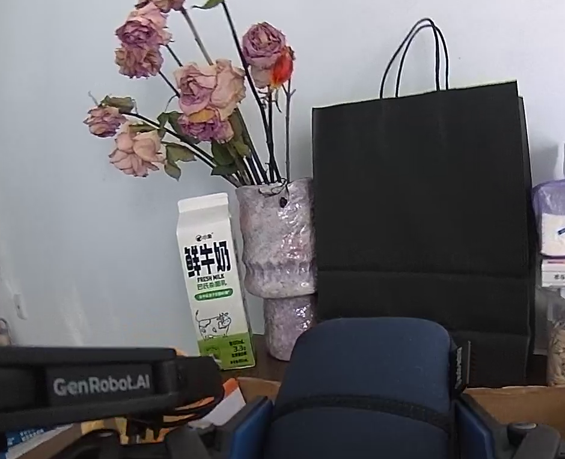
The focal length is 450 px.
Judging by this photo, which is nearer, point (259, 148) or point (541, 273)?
point (541, 273)

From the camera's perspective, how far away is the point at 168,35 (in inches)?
19.58

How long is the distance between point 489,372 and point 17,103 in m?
1.512

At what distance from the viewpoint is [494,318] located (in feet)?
1.369

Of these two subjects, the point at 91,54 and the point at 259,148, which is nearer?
the point at 259,148

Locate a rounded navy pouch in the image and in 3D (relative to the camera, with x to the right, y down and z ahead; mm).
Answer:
[368, 406], at (21, 45, 107)

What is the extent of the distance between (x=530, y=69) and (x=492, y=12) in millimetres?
91

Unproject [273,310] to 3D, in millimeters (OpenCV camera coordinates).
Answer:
(-12, 108, 594)

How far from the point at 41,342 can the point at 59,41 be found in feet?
3.166

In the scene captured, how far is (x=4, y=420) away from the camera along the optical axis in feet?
0.246

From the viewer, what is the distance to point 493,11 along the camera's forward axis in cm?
47.7

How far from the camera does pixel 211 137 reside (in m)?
0.526

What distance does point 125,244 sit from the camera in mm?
960

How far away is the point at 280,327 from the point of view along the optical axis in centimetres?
59.3

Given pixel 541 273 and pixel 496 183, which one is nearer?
pixel 541 273

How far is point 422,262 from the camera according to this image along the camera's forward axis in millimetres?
465

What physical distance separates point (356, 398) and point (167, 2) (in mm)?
553

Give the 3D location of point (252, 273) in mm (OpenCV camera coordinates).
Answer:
(-40, 56, 584)
